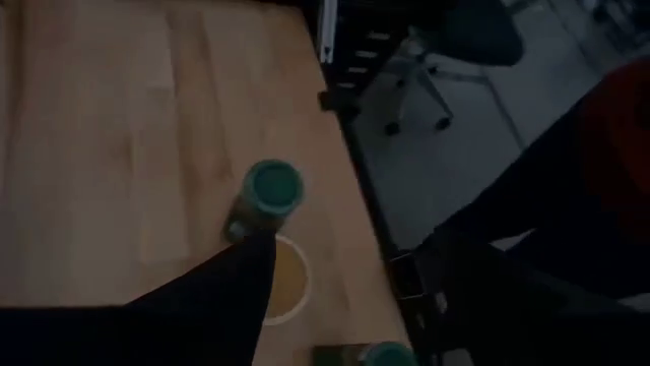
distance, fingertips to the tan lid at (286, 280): 4.7 inches
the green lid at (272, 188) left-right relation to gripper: left
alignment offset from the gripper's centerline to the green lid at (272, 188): 2.0 inches left; 1.2 inches down
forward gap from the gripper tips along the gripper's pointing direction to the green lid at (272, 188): 5.3 inches
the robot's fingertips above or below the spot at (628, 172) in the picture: below
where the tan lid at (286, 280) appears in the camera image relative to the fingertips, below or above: below
